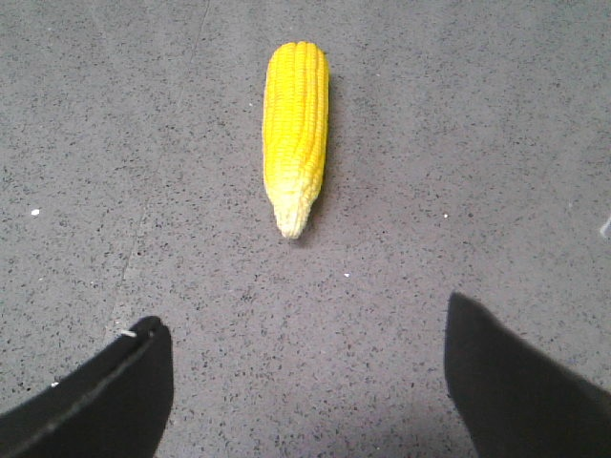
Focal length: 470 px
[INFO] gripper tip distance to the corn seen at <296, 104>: 25.6cm
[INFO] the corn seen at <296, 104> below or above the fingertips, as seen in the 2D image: above
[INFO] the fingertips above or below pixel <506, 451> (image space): above
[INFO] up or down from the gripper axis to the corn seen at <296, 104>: up
